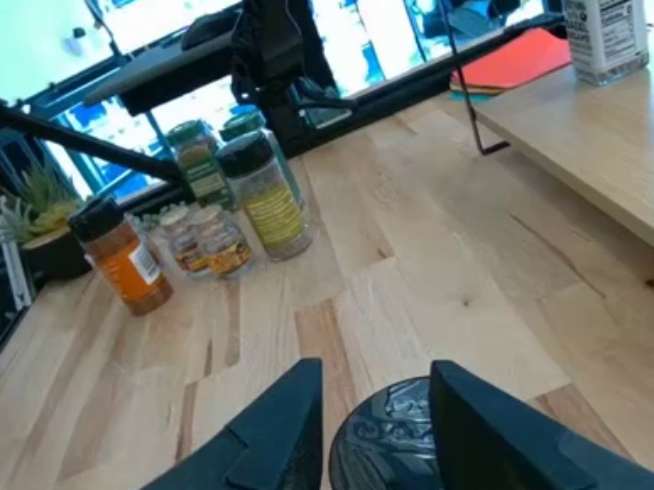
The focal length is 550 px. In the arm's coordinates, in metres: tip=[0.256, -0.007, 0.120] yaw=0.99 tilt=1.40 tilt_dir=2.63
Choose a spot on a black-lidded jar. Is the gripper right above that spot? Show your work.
Black-lidded jar: pixel (394, 472)
Going straight down, the gripper lands at: (413, 458)
Gap right in the image ~ -0.005 m
Gap up in the image ~ -0.002 m
Image right, in the arm's axes = (cos(yaw), sin(yaw)) = (cos(0.99), sin(0.99)) = (0.549, 0.836)
Image up, in the arm's axes = (-sin(yaw), cos(yaw)) = (-0.836, 0.549)
Move = gap right * image right + gap up * image up = -0.005 * (0.549, 0.836) + (-0.002) * (-0.836, 0.549) = (-0.001, -0.005) m
Target = tip + move = (0.256, -0.007) + (-0.001, -0.005) = (0.255, -0.012) m
Distance to move = sqrt((-0.001)**2 + (-0.005)**2) = 0.005 m
Lined up (within 0.02 m)? 0.005 < 0.02, so yes
